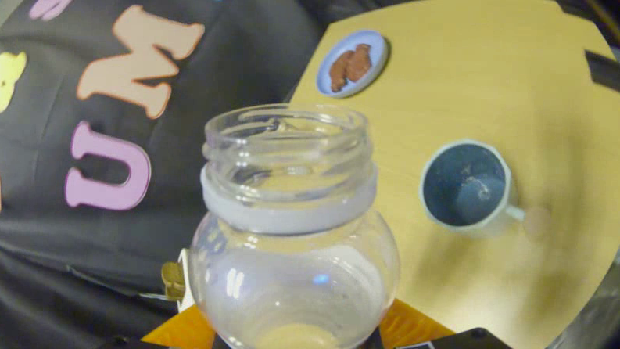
(1) Tell me the distance from the camera to point 233,299. I need it in cm.
Solution: approximately 6.9 centimeters
(2) How far off is point 266,264 from whoever took this picture (cm)?
Solution: approximately 7.1 centimeters
(3) Please tell me the depth of point 340,73 as seen from the camera. I need it in cm.
Solution: approximately 55.4 centimeters
(4) What's the distance to point 502,223 from the camera position (cm)?
Solution: approximately 21.1 centimeters
(5) Check whether the distance from the camera to point 231,98 is below 60 centimeters.
Solution: no
(6) Say the depth of point 445,284. I need it in cm.
Solution: approximately 25.4 centimeters
(7) Can you estimate how far point 502,223 is from point 233,299 (cm)?
Solution: approximately 27.0 centimeters
(8) What's the depth of point 318,12 in this frame (cm)?
Solution: approximately 73.4 centimeters
